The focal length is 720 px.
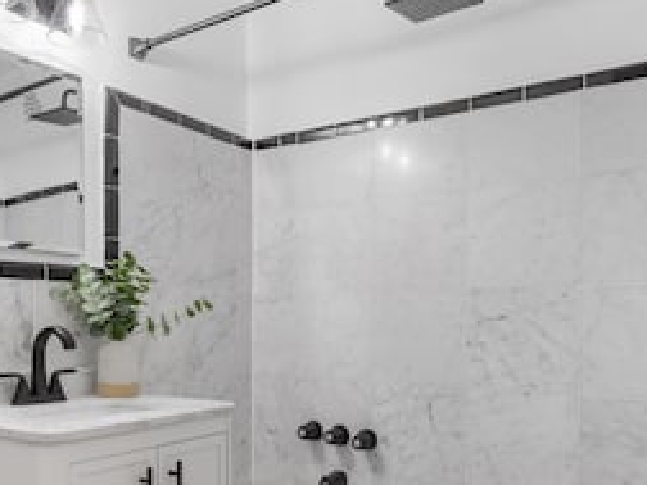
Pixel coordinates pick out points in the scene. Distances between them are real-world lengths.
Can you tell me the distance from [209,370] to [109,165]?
0.85 m

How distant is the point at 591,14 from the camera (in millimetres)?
2415

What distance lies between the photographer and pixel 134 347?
6.78 ft

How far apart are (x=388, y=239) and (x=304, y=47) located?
84 cm

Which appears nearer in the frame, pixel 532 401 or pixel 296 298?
pixel 532 401

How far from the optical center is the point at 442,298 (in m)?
2.51

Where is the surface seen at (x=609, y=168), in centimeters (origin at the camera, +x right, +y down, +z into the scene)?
(81, -20, 232)

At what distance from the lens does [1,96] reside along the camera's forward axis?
6.13 feet

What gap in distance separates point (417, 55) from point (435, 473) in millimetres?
1438

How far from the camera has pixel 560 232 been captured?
2363 millimetres

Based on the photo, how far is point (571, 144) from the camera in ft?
7.81

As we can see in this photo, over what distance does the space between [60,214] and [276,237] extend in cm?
103

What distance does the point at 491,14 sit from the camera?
8.40ft

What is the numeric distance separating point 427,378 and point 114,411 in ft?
3.81

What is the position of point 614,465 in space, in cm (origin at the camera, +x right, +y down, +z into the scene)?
(82, 66, 222)

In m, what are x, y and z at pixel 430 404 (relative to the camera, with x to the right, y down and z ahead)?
(0.34, 0.56, 2.49)

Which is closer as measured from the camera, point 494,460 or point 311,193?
point 494,460

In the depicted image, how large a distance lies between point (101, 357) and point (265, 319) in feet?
3.05

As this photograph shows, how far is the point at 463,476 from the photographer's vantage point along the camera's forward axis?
2407mm

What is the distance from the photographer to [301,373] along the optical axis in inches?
108
